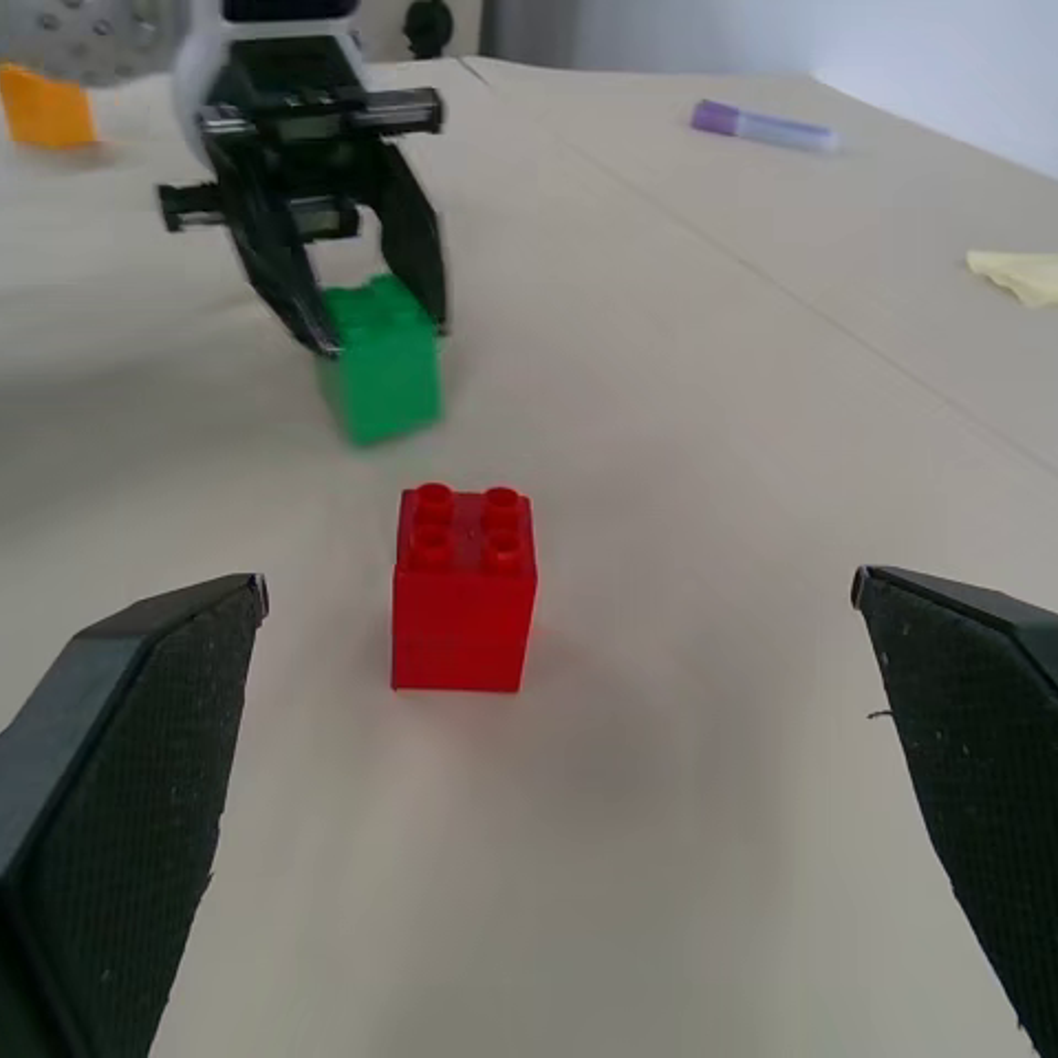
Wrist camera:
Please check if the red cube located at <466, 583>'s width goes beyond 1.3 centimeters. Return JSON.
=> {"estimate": true}
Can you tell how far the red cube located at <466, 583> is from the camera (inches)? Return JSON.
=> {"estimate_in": 7.4}
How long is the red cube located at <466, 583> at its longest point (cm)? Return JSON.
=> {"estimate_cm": 4.7}
